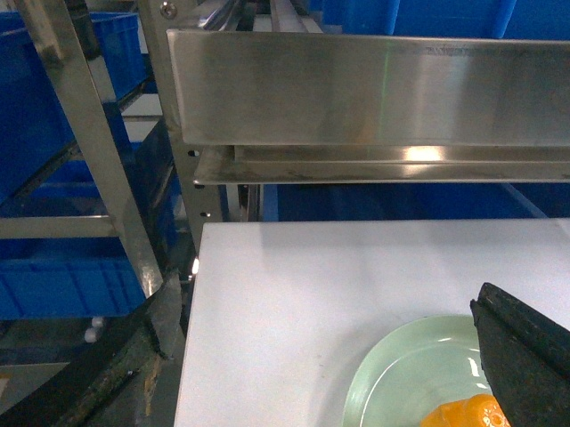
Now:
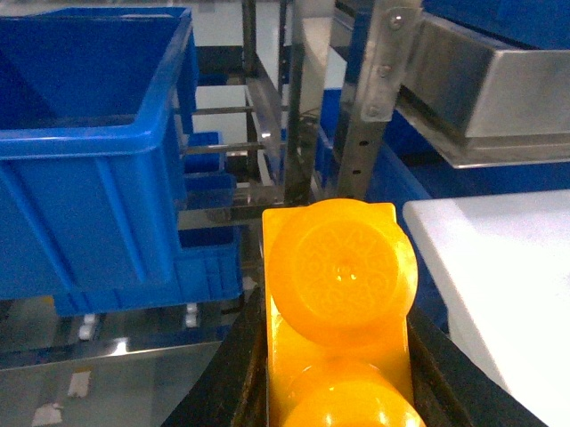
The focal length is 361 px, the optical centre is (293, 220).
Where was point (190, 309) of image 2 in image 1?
[96, 322]
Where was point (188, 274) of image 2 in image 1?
[87, 285]
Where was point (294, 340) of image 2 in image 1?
out of view
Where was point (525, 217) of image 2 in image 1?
[338, 251]
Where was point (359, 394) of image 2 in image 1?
out of view
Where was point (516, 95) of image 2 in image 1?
[224, 92]
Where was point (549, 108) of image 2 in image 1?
[284, 112]
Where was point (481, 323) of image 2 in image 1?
[187, 384]
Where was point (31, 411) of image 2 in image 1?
out of view
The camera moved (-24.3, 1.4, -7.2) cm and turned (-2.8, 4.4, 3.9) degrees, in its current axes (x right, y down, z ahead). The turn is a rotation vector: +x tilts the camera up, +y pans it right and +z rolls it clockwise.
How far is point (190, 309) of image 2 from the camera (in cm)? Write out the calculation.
Same point in image 1: (96, 322)
Lens distortion: small
Corrected for the turn = (96, 322) rotated by (2.8, -4.4, -3.9) degrees = (69, 322)
Shift in x = 69 − 190 = -121 px
Pixels from centre = 69 − 293 = -224 px
Depth = (focal length × move right − pixels from centre × move ahead) ÷ shift = (361 × (-24.3) − (-224) × (-7.2)) ÷ (-121) = (-8772.3 − 1612.8) ÷ (-121) = -10385.1 ÷ (-121) = 85.8 cm
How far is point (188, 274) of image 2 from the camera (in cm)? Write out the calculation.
Same point in image 1: (87, 285)
Lens distortion: small
Corrected for the turn = (87, 285) rotated by (2.8, -4.4, -3.9) degrees = (55, 285)
Shift in x = 55 − 188 = -133 px
Pixels from centre = 55 − 293 = -238 px
Depth = (focal length × move right − pixels from centre × move ahead) ÷ shift = (361 × (-24.3) − (-238) × (-7.2)) ÷ (-133) = (-8772.3 − 1713.6) ÷ (-133) = -10485.9 ÷ (-133) = 78.8 cm
